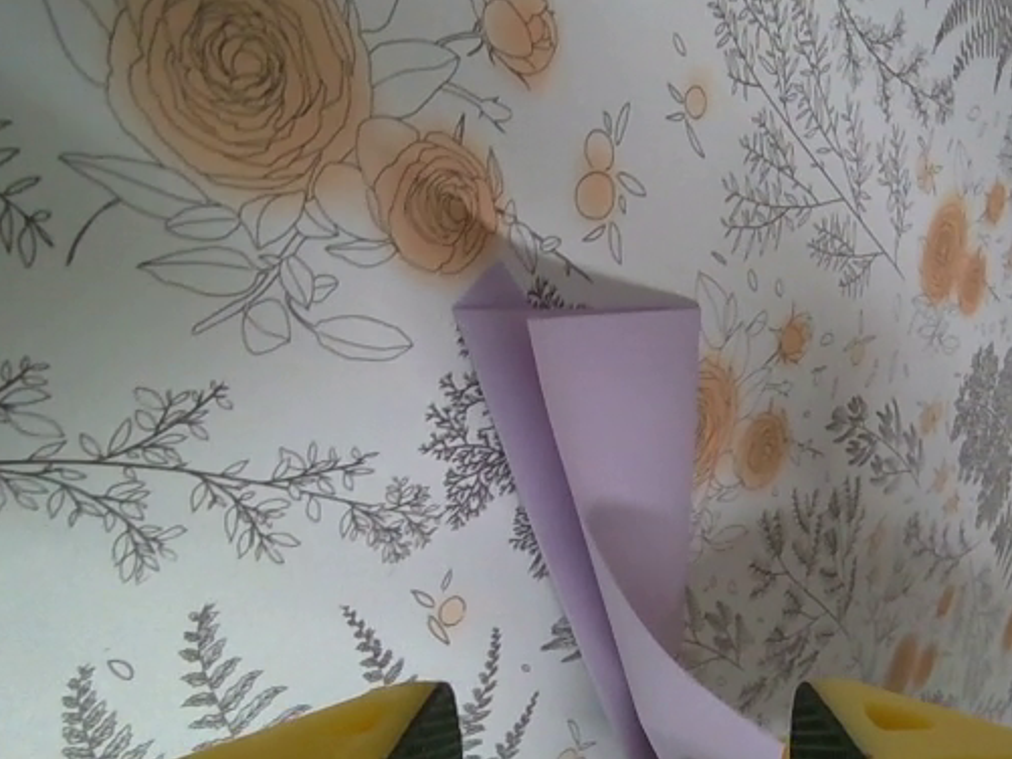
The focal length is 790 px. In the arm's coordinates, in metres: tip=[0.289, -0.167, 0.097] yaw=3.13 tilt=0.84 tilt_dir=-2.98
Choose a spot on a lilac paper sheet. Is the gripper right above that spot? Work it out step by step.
Lilac paper sheet: pixel (588, 388)
Spot straight below the gripper: (293, 521)
Error right in the image ≈ 0.073 m
Error up in the image ≈ 0.012 m
Image right, in the arm's axes = (cos(yaw), sin(yaw)) = (cos(3.13), sin(3.13)) = (-1.000, 0.012)
Image up, in the arm's axes = (-sin(yaw), cos(yaw)) = (-0.012, -1.000)
Move = error right * image right + error up * image up = 0.073 * (-1.000, 0.012) + 0.012 * (-0.012, -1.000) = (-0.073, -0.011) m
Target = tip + move = (0.289, -0.167) + (-0.073, -0.011) = (0.216, -0.178) m
Length of the move = sqrt((-0.073)^2 + (-0.011)^2) = 0.074 m
Lined up (within 0.02 m)? 0.074 >= 0.02, so no
